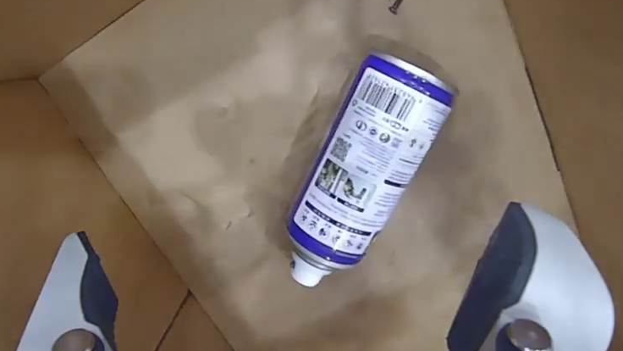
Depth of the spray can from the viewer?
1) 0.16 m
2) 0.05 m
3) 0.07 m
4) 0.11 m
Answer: 1
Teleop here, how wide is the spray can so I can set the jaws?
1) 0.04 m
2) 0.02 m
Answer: 1
